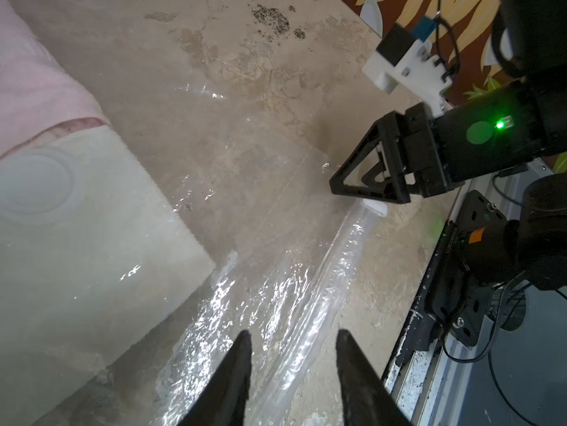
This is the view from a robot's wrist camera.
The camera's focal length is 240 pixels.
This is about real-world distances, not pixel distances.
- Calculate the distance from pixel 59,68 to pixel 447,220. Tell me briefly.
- Pixel 59,68 and pixel 447,220 sit about 46.0 cm from each other.
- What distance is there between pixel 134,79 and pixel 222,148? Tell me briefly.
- The estimated distance from pixel 222,148 to pixel 134,79 is 11.7 cm.
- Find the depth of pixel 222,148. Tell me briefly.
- Pixel 222,148 appears at a camera distance of 27.0 cm.
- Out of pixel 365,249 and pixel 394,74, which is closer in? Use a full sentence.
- From the camera's viewpoint, the closer of pixel 365,249 and pixel 394,74 is pixel 394,74.
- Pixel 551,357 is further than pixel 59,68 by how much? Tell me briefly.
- The range offset of pixel 551,357 beyond pixel 59,68 is 7.8 cm.
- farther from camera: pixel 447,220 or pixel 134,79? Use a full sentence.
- Measured from the camera, the farther of pixel 447,220 and pixel 134,79 is pixel 447,220.
